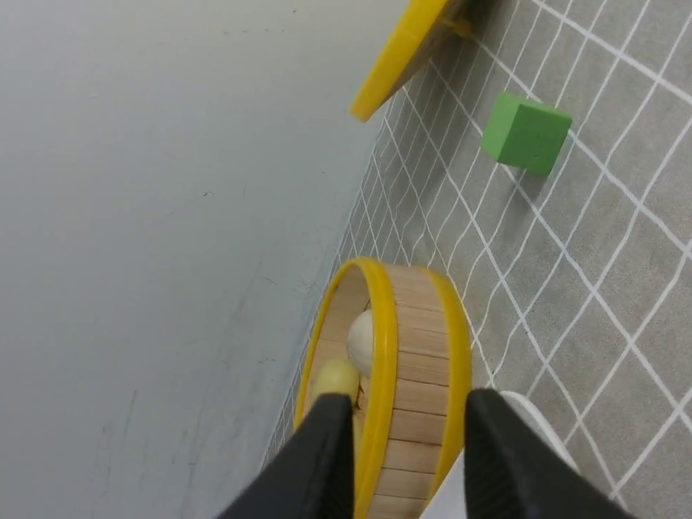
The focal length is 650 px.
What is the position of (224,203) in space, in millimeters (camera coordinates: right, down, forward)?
(-158, -73, 866)

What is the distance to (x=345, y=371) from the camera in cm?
56.5

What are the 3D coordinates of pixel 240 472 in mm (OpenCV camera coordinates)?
(-178, 361, 1113)

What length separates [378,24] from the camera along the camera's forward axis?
0.78 meters

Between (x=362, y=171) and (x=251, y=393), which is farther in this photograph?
(x=251, y=393)

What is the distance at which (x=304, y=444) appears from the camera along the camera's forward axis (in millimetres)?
95

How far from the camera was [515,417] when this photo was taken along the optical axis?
0.325ft

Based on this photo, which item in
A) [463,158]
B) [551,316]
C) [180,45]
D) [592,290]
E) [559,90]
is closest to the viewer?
[592,290]

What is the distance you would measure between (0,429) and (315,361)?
2.049 feet

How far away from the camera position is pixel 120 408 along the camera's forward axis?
39.60 inches

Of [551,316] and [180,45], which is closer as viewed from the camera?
[551,316]

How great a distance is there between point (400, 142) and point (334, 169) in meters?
0.16

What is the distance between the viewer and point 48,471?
1042mm

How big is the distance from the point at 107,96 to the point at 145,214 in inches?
5.99

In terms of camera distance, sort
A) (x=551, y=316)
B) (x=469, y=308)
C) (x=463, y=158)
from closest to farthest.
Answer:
1. (x=551, y=316)
2. (x=469, y=308)
3. (x=463, y=158)

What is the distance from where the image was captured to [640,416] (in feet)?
0.90

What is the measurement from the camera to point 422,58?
0.54m

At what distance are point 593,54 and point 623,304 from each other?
155mm

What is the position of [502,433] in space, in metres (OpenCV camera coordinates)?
(0.023, 0.026, 0.095)

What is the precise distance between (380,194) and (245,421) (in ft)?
1.65

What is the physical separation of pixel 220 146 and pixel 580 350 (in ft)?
1.99

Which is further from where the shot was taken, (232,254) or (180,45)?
(232,254)

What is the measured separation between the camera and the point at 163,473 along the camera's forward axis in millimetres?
1086
